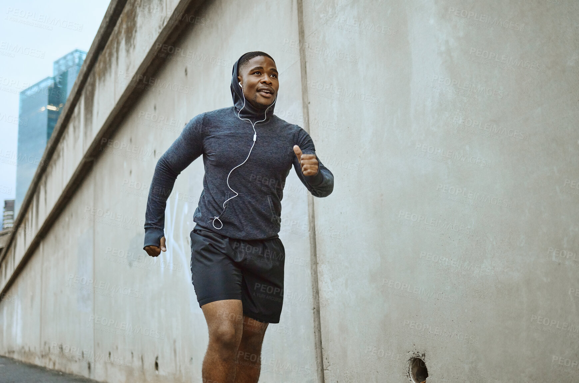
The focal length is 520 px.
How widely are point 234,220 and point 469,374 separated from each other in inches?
58.0

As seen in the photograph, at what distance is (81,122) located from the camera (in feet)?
26.1

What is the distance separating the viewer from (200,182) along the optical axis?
16.9 feet

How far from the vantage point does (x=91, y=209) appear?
8031 millimetres

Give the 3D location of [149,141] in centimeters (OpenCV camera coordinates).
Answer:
(-172, -61, 639)

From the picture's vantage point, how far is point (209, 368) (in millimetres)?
2383

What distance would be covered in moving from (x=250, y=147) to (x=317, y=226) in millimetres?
1324

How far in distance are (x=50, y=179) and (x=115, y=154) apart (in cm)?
288

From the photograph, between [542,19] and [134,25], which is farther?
[134,25]

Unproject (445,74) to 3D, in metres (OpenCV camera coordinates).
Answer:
(0.91, -0.68, 3.02)

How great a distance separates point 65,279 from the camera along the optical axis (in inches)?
353

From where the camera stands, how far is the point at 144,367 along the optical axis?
5.92 meters

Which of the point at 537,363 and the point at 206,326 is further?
the point at 206,326

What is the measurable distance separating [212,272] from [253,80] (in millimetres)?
1060

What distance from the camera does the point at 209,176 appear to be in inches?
109

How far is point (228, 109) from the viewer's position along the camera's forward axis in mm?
2867

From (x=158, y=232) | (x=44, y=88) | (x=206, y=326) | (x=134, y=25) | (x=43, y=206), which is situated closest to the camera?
(x=158, y=232)

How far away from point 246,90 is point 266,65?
178mm

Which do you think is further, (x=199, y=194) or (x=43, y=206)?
(x=43, y=206)

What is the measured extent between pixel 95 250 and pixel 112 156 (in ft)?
4.64

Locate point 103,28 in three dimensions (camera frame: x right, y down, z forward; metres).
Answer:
(-2.67, -2.34, 7.45)

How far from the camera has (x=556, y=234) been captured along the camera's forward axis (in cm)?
244

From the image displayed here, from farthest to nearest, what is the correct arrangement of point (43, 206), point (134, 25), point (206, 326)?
point (43, 206), point (134, 25), point (206, 326)
